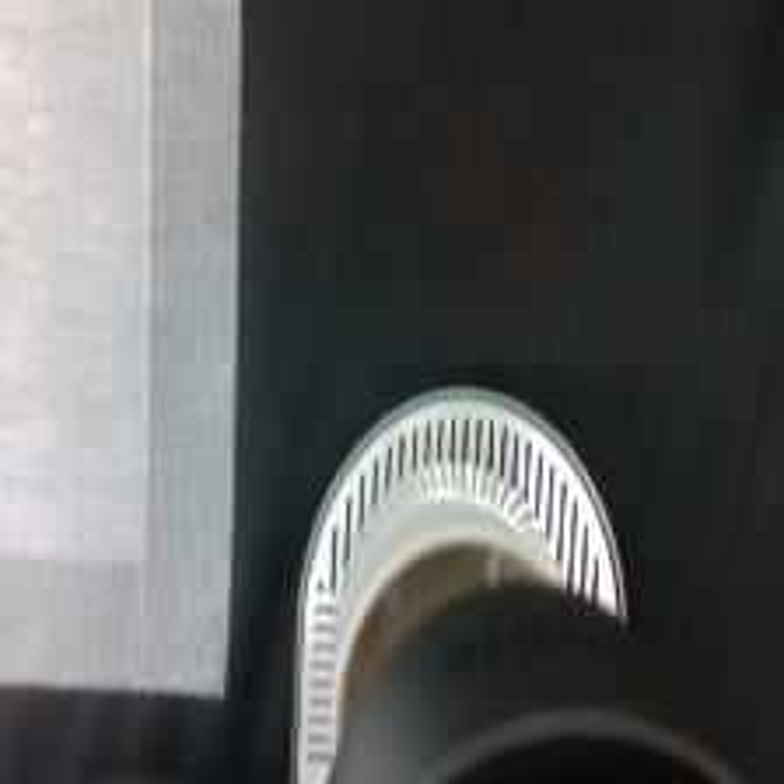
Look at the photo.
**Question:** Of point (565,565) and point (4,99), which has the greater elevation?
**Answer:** Point (565,565).

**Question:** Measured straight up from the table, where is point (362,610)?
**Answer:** Around 11.1 centimetres.

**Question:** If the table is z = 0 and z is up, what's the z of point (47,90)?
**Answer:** Around 0.0 centimetres.

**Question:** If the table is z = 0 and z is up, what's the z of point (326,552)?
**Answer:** Around 2.3 centimetres.

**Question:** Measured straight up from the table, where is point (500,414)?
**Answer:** Around 2.3 centimetres.

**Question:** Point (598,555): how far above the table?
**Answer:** Around 2.3 centimetres.

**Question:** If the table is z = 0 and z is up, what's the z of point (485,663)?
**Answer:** Around 22.6 centimetres.

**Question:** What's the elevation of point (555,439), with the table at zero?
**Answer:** Around 2.3 centimetres.

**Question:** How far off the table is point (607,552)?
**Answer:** Around 2.2 centimetres.

